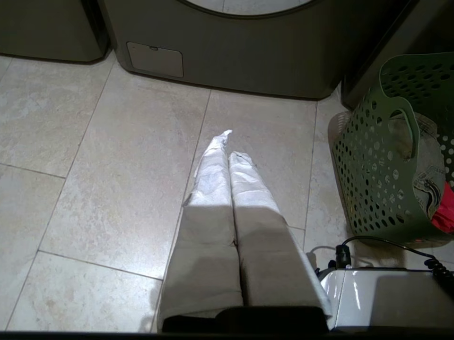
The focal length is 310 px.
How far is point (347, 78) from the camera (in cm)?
90.8
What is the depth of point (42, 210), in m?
0.81
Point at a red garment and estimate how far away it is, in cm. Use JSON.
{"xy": [445, 215], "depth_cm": 70.5}
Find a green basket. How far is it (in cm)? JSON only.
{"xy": [443, 85], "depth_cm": 70.5}
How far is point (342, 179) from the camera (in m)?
0.81
